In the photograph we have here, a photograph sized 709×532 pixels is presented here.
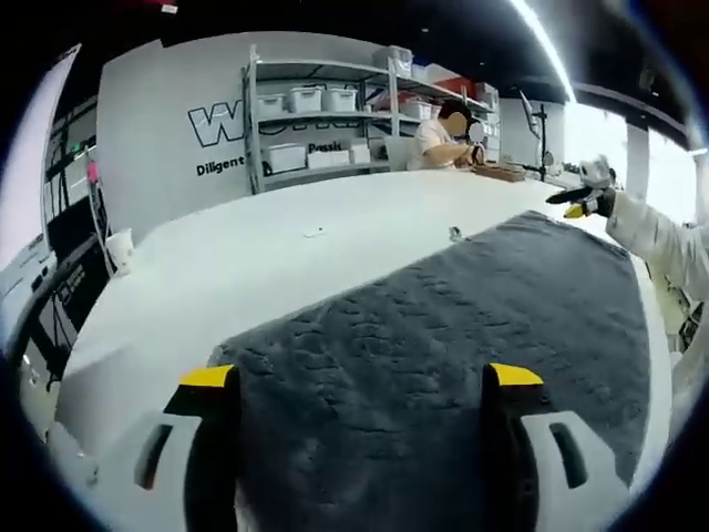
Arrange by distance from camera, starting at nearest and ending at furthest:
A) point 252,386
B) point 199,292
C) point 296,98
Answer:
point 252,386, point 199,292, point 296,98

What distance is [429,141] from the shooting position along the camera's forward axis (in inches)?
52.01

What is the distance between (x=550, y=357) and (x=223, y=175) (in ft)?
8.728

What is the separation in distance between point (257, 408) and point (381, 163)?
8.765 ft

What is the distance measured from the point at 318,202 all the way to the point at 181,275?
0.407 metres

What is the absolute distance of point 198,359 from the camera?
0.508ft

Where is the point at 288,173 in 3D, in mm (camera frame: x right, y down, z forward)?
(-661, -868, 2003)

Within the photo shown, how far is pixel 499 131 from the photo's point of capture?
373.6cm

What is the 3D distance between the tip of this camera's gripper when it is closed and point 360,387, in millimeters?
32

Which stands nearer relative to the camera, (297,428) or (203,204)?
(297,428)

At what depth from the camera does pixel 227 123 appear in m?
1.810

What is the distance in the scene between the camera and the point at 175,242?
17.10 inches

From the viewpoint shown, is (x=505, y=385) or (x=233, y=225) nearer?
(x=505, y=385)

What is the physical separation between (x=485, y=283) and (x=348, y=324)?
16.0 centimetres

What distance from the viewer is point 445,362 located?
151 mm

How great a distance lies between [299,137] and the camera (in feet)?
7.676

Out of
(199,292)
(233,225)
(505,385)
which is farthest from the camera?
(233,225)

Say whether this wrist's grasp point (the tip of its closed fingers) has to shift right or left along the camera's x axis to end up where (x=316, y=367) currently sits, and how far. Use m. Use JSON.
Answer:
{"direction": "left", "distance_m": 0.028}

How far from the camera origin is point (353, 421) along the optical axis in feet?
0.383

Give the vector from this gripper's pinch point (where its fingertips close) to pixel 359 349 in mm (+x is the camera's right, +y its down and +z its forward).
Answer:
(3, 12, 44)

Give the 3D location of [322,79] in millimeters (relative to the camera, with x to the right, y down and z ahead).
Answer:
(-429, -2210, 2093)

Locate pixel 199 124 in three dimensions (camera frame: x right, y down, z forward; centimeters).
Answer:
(-161.7, -143.7, 163.5)

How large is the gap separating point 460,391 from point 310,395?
9.8 centimetres

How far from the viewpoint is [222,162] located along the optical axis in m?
1.954

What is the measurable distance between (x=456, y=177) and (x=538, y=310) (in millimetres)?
1001

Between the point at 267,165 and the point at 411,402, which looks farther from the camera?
the point at 267,165

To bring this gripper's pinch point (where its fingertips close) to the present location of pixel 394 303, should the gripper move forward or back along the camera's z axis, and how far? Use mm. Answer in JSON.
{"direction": "forward", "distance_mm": 92}
